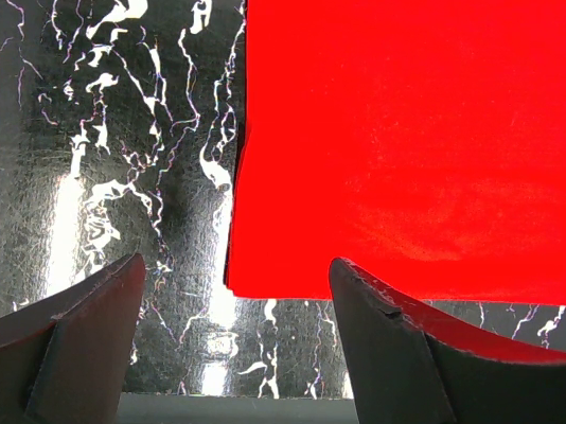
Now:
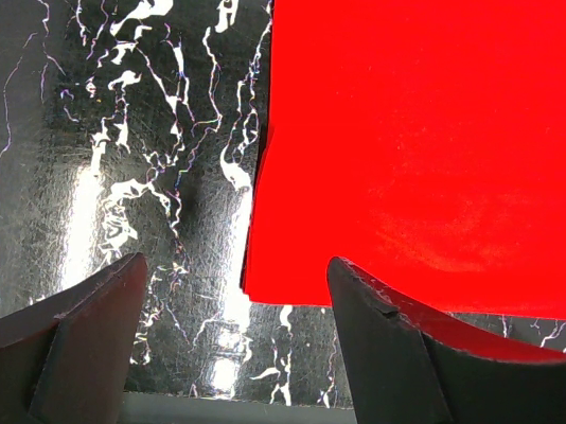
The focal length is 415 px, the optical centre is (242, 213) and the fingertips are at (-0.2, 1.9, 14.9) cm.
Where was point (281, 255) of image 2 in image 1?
[263, 250]
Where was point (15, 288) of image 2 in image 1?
out of view
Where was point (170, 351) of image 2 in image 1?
[157, 350]
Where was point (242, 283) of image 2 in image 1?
[225, 279]
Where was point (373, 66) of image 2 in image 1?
[346, 63]
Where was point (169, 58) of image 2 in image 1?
[145, 60]
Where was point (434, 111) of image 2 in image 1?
[406, 105]
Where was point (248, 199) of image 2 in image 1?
[229, 196]
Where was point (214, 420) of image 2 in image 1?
[203, 417]
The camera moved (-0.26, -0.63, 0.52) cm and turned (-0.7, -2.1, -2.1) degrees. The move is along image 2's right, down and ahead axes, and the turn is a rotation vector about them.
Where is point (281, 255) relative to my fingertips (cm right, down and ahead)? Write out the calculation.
Same point in image 1: (263, 250)
Lens distortion: small
Without the rotation = (263, 250) rotated by (0.7, 2.1, 2.1) degrees = (277, 246)
Parallax in y = 246 - 255 = -9 px, too small to triangulate
Depth ≈ 31.7 cm
Right of the camera = (x - centre x) × depth / focal length = (281 - 242) × 31.7 / 415 = 3.0 cm
Down from the camera = (y - centre y) × depth / focal length = (255 - 213) × 31.7 / 415 = 3.2 cm
From the fingertips = (right, down, depth) - fingertips = (3.0, 3.2, 31.7) - (-0.2, 1.9, 14.9) = (3.2, 1.3, 16.8) cm
Is that point where the fingertips would close? no
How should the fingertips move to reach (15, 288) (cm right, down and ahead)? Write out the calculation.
Same point in image 1: out of view, so can't triangulate
Depth ≈ 28.9 cm
Right of the camera ≈ -16.0 cm
Down from the camera ≈ 5.3 cm
From the fingertips = (right, down, depth) - fingertips = (-16.0, 5.3, 28.9) - (-0.2, 1.9, 14.9) = (-15.8, 3.4, 14.0) cm
Is that point where the fingertips would close? no
